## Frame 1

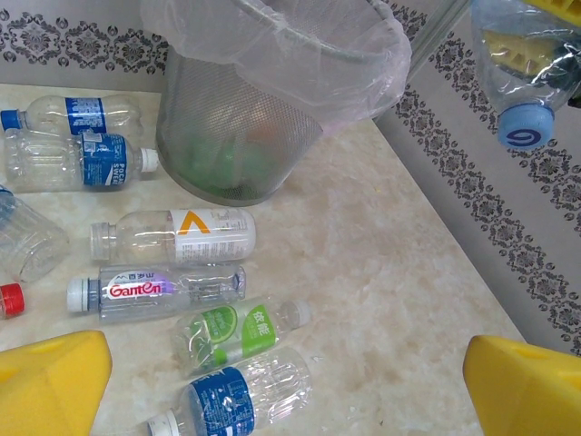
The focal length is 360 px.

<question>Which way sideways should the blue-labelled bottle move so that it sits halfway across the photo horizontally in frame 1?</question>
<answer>Right.</answer>
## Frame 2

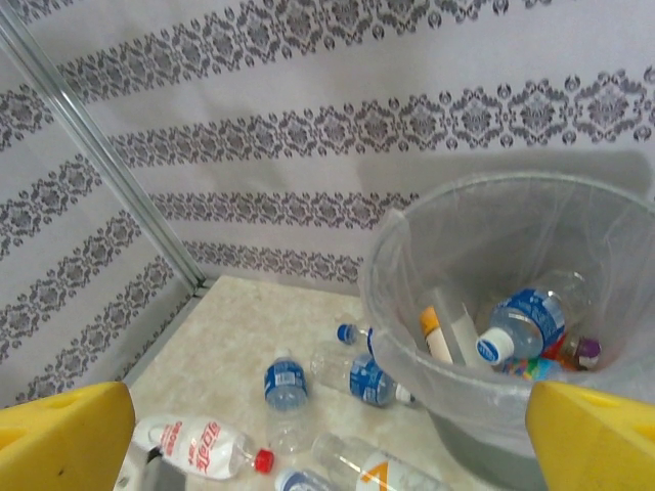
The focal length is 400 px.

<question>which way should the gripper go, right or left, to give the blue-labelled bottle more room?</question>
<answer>Left.</answer>
